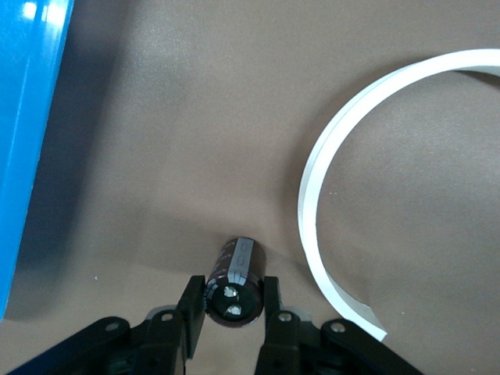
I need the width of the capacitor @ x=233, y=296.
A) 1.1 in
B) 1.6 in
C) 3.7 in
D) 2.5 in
A
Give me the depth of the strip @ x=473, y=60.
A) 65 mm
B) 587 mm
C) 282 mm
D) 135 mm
D
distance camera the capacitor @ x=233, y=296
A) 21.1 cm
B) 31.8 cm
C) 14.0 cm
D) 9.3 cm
C
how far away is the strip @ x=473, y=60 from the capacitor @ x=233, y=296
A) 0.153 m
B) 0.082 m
A
